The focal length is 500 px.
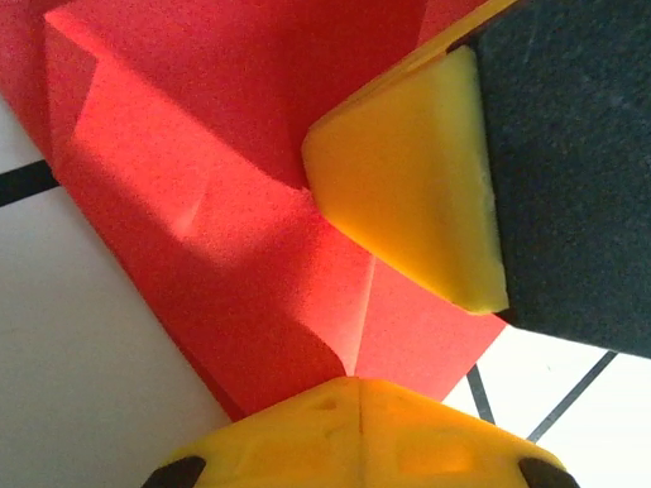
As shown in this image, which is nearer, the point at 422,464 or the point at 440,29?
the point at 422,464

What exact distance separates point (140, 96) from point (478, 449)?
69 millimetres

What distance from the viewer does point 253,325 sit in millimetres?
85

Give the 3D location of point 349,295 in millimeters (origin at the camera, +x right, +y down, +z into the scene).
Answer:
(5, 10, 94)

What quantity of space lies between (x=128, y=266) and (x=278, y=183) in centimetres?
2.7

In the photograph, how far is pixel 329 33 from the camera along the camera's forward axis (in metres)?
0.09

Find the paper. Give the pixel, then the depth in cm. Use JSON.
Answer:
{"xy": [235, 106], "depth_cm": 8.1}

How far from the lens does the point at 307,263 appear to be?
89 mm

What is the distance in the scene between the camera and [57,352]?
71mm

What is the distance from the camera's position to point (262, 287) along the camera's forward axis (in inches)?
3.35

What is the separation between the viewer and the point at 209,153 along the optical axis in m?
0.08

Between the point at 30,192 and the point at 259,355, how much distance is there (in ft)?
0.14

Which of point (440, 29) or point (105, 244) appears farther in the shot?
point (440, 29)

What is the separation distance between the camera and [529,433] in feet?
0.41

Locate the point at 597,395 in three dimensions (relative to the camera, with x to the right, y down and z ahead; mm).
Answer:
(78, 43, 141)

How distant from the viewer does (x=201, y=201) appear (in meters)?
0.08

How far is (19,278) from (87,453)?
2.7 cm

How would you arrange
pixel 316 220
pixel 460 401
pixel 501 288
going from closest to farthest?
pixel 501 288 → pixel 316 220 → pixel 460 401
